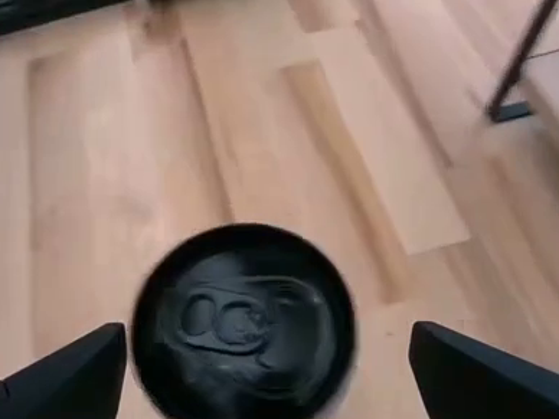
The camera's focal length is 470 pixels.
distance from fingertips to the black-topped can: 1.2cm
